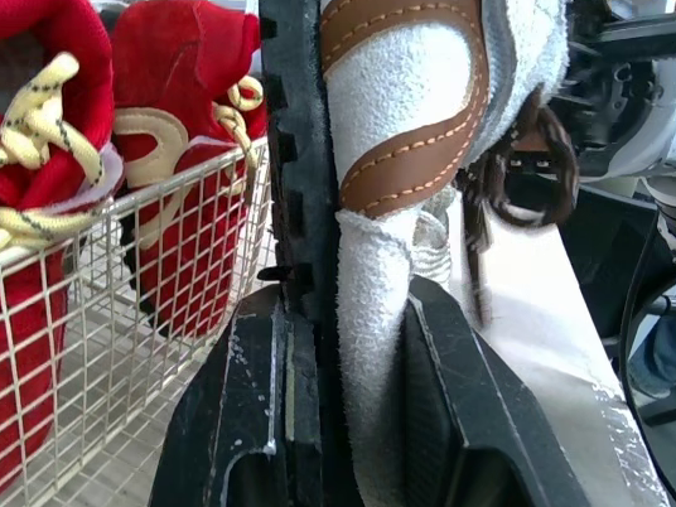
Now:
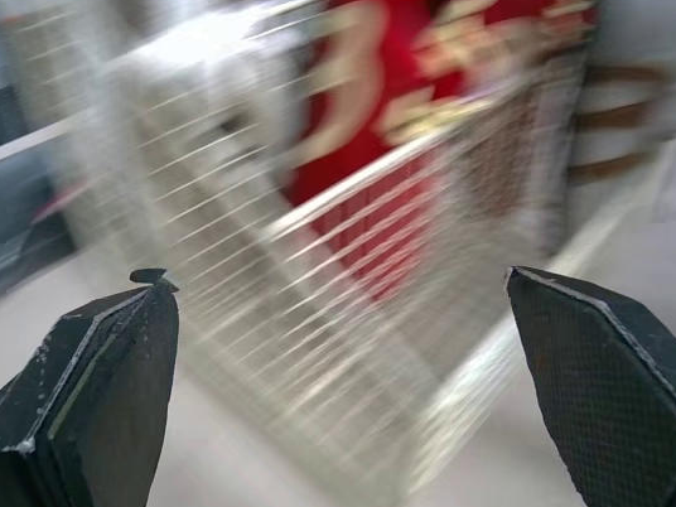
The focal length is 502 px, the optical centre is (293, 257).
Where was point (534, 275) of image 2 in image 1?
on the gripper
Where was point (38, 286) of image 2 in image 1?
out of view
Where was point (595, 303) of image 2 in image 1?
on the gripper
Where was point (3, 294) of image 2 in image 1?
out of view
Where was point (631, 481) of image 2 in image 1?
on the gripper
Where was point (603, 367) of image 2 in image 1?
on the gripper
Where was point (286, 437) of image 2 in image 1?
out of view
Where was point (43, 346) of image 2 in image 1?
on the gripper
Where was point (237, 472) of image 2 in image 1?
out of view
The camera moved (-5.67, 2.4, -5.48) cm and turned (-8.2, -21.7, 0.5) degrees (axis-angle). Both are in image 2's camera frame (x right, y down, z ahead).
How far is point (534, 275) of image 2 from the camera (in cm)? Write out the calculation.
Same point in image 1: it moves with the camera, so can't triangulate
Estimated depth ~ 9.3 cm
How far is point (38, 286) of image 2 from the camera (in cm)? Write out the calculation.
Same point in image 1: out of view, so can't triangulate
Estimated depth ~ 34.4 cm
